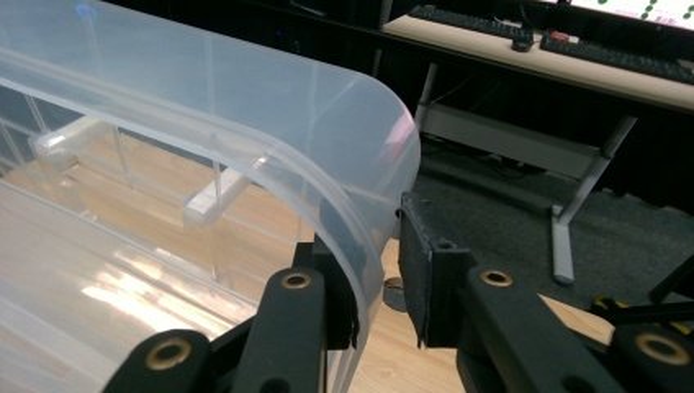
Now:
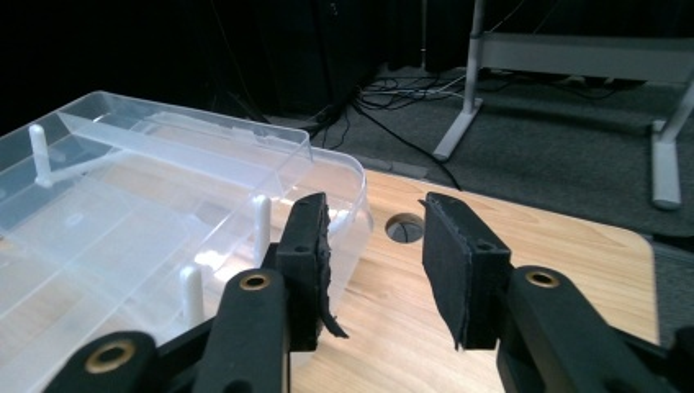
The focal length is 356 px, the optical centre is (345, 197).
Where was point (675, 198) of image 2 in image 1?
[570, 275]
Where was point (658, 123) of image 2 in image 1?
[556, 208]
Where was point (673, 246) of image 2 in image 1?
hidden
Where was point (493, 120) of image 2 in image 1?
[426, 181]
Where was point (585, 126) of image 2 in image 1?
[501, 200]
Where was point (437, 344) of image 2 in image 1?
out of view
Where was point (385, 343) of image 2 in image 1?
out of view
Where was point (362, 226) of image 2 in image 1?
hidden
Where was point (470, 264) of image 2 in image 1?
on the gripper
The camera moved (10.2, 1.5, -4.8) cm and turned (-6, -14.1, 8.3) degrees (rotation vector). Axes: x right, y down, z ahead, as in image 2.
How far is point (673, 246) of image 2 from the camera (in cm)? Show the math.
Same point in image 1: hidden, so can't triangulate
Depth: about 109.2 cm
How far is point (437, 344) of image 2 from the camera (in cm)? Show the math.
Same point in image 1: out of view, so can't triangulate
Depth: about 32.9 cm
